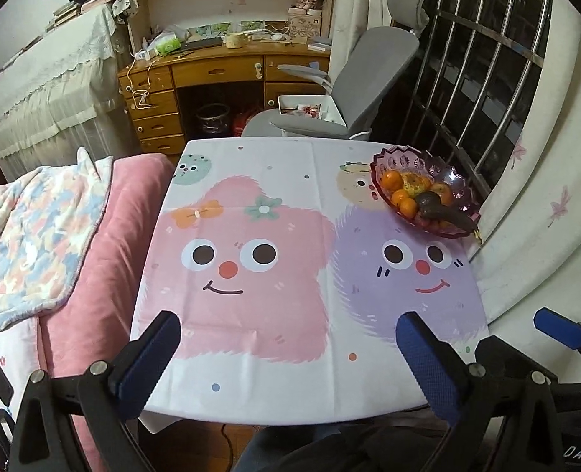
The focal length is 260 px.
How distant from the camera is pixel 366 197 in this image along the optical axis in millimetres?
550

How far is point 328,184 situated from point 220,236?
10.30 inches

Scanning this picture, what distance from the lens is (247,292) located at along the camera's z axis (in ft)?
1.353

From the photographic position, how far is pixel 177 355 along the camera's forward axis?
13.49 inches

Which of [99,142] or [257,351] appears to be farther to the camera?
[99,142]

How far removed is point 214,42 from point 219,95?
44.4 centimetres

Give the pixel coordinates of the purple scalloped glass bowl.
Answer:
(460, 183)

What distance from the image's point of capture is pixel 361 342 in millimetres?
371

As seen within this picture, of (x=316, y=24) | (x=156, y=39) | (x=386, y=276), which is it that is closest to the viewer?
(x=386, y=276)

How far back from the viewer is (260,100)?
140.4 centimetres

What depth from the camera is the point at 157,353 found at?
88mm

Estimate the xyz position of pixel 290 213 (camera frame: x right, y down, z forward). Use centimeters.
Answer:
(0.0, -4.5, 51.1)

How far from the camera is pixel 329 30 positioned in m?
1.201

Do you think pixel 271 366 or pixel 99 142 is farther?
pixel 99 142

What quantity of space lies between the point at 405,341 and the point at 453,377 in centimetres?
3.6

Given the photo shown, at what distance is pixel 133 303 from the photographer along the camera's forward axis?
60.3 centimetres

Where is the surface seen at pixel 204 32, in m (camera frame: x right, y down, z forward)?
(-0.564, -1.370, 1.249)

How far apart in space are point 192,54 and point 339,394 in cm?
150.9
